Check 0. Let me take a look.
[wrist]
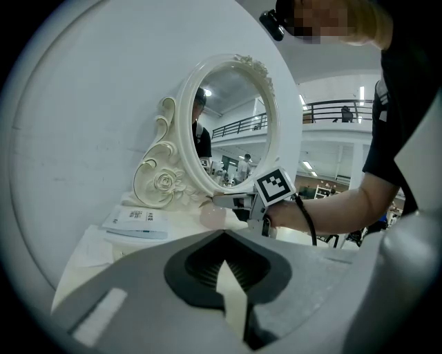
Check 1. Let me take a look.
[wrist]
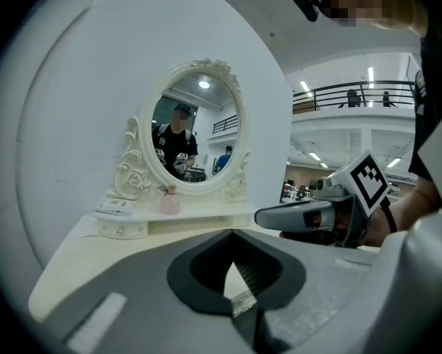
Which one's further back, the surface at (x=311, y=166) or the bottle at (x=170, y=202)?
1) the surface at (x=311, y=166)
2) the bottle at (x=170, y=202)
1) the surface at (x=311, y=166)
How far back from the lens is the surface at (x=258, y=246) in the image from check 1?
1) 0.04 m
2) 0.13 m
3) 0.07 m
3) 0.07 m
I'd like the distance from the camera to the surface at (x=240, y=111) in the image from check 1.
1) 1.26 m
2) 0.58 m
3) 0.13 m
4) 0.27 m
2) 0.58 m
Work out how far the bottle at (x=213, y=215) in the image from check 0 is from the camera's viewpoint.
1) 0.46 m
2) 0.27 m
2) 0.27 m
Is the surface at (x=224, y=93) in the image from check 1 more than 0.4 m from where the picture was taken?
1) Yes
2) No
1) Yes
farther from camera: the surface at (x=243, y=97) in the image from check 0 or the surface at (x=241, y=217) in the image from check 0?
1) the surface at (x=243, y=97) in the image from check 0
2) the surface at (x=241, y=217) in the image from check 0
1) the surface at (x=243, y=97) in the image from check 0
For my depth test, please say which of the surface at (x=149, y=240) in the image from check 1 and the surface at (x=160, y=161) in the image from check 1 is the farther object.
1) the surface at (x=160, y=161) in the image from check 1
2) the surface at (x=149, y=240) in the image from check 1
1) the surface at (x=160, y=161) in the image from check 1
